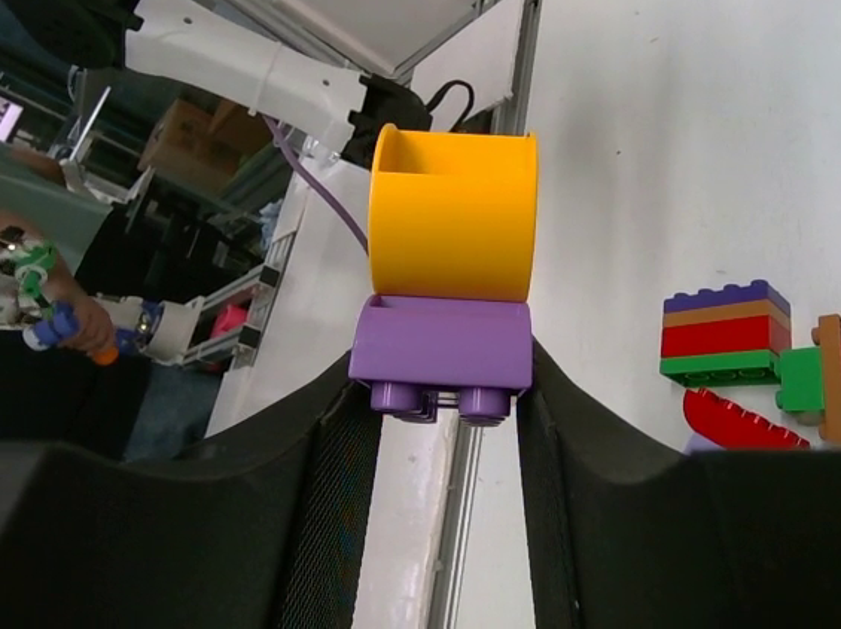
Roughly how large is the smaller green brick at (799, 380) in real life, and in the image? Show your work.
True size ≈ 3.1 cm
Opposite edges: (799, 350), (799, 412)
Size in pixels = 412 − 350 = 62 px
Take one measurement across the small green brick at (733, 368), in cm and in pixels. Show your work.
True size ≈ 6.3 cm
Opposite edges: (661, 372), (777, 366)
Size in pixels = √((777 − 661)² + (372 − 366)²) = 116 px
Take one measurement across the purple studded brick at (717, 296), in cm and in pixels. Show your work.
True size ≈ 6.1 cm
Opposite edges: (673, 296), (783, 297)
Size in pixels = √((783 − 673)² + (297 − 296)²) = 110 px
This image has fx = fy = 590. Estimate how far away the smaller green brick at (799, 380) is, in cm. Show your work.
Depth = focal length × true size ÷ size in pixels = 590 × 3.1 ÷ 62 = 29.5 cm
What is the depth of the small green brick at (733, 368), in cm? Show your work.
Depth = focal length × true size ÷ size in pixels = 590 × 6.3 ÷ 116 = 32.0 cm
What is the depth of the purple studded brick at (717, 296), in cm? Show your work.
Depth = focal length × true size ÷ size in pixels = 590 × 6.1 ÷ 110 = 32.7 cm
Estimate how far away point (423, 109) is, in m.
0.577
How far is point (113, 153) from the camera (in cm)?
420.1
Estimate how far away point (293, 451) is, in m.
0.076
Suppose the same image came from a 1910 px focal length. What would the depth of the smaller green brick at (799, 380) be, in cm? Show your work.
Depth = focal length × true size ÷ size in pixels = 1910 × 3.1 ÷ 62 = 95.5 cm
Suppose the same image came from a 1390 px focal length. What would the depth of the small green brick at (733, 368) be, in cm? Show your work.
Depth = focal length × true size ÷ size in pixels = 1390 × 6.3 ÷ 116 = 75.5 cm
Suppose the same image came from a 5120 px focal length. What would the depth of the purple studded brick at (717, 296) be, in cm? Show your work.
Depth = focal length × true size ÷ size in pixels = 5120 × 6.1 ÷ 110 = 283.9 cm
